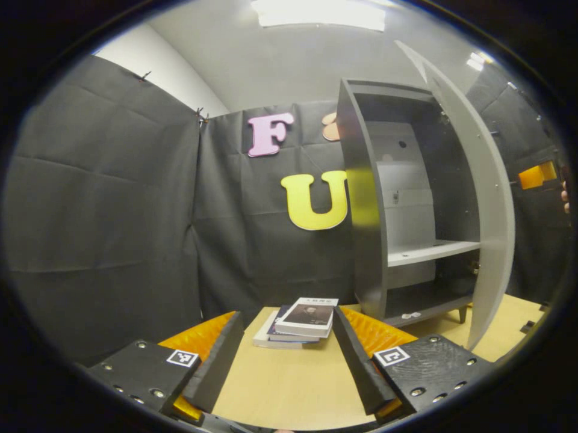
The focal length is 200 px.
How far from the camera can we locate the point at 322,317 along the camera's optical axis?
53.8 centimetres

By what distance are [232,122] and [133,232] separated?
95.8 centimetres

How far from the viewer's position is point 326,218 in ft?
2.964

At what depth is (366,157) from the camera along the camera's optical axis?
0.456 meters

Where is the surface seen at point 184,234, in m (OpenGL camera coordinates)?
(-0.542, -0.103, -0.890)

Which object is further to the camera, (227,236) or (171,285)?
(227,236)

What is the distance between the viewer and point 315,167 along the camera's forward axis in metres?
0.984

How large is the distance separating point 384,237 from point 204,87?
2425mm

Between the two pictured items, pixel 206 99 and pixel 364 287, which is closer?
pixel 364 287

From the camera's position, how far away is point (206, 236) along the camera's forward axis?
96.7cm

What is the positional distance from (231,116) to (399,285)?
1.434 metres

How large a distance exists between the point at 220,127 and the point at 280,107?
1.409 feet

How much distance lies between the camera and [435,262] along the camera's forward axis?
0.630 meters

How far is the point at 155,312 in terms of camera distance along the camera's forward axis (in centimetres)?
57.4

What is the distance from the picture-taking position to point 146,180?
0.675 meters

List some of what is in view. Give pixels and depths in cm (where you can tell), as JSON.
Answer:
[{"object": "pale shelf", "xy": [428, 249]}, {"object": "dark cabinet", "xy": [362, 198], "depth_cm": 57.0}, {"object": "wooden table", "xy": [292, 391]}]

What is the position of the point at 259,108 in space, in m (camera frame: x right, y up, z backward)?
(-0.198, 0.834, -1.103)

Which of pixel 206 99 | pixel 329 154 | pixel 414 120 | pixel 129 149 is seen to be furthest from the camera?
pixel 206 99
